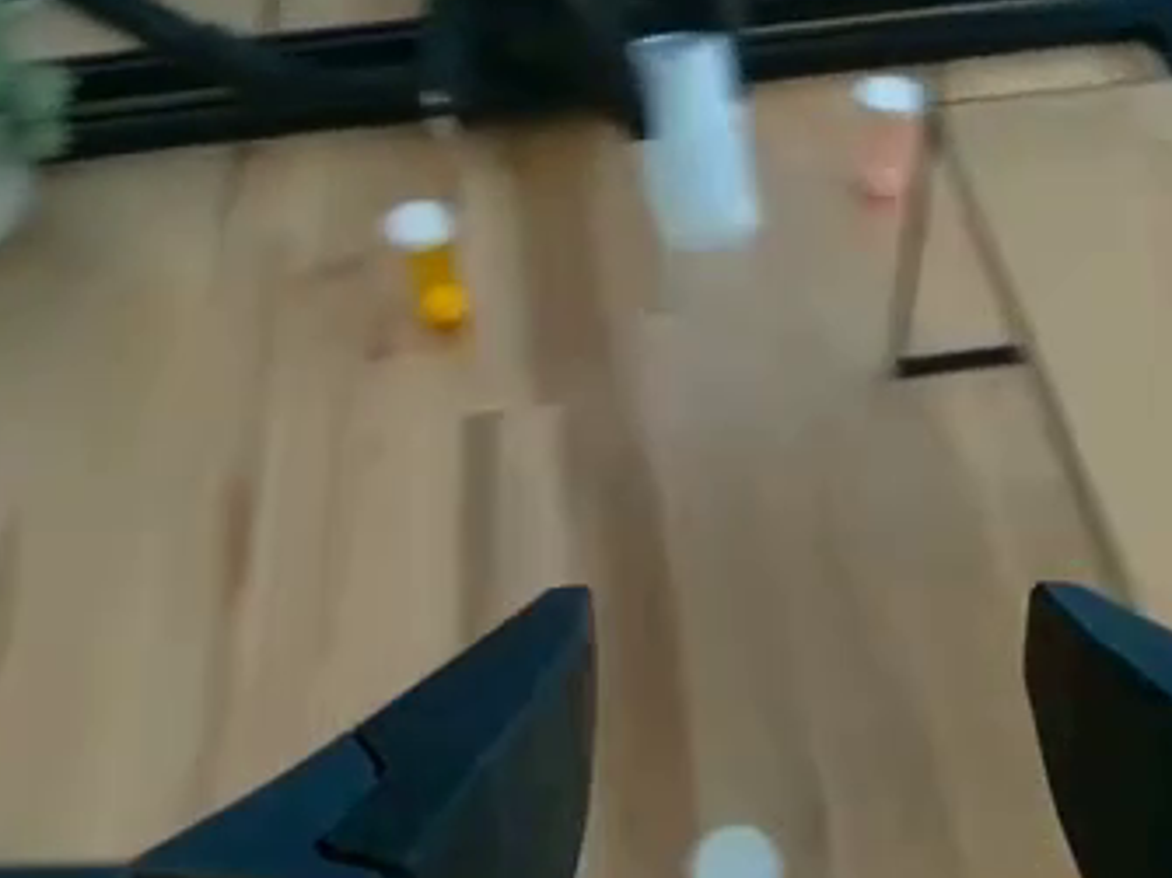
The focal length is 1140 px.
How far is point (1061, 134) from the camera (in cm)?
39.4
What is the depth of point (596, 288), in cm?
55.9
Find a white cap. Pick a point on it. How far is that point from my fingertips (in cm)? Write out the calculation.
Where the fingertips would meet: at (835, 627), depth ≈ 10.9 cm
White cap: at (736, 858), depth ≈ 33.4 cm
Ahead = object depth − fingertip depth = 33.4 − 10.9 = 22.5 cm
Right of the fingertips ≈ -0.7 cm
Down from the fingertips ≈ 10.7 cm
Total distance = √(ahead² + right² + down²) = √(22.5² + (-0.7)² + 10.7²) = 24.9 cm
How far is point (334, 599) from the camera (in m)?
0.46
